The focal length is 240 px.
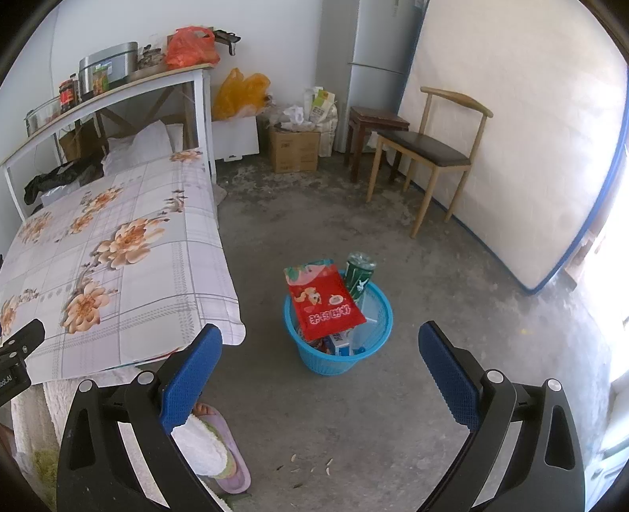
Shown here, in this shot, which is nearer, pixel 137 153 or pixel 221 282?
pixel 221 282

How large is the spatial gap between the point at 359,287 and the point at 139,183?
1.881 feet

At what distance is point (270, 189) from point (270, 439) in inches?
47.90

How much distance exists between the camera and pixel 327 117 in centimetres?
155.4

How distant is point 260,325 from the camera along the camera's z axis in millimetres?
744

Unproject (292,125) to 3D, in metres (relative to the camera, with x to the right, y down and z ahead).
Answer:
(-0.142, -0.806, 1.356)

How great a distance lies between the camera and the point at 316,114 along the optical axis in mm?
1583

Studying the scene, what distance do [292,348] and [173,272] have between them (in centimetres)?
51.9

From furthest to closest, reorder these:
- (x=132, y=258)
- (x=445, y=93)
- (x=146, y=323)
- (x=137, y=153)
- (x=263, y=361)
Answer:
(x=137, y=153) > (x=445, y=93) > (x=263, y=361) > (x=132, y=258) > (x=146, y=323)

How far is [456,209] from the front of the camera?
1250 mm

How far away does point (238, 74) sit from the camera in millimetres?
1223

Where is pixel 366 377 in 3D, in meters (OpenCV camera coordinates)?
(0.150, 0.352, 0.640)

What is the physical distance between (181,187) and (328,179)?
1.178m

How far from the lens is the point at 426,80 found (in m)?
1.165

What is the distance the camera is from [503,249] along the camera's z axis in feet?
3.299

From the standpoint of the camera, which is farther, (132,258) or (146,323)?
(132,258)

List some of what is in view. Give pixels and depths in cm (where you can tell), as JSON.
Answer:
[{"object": "round blue plastic mesh basket", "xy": [339, 340]}, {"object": "grey concrete floor", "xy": [394, 415], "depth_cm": 55.1}, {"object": "crushed green drink can", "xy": [359, 274], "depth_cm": 56.7}, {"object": "lilac slipper", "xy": [240, 480]}, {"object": "flat red snack packet", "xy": [326, 302], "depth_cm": 55.0}]

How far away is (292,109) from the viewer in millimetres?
1336
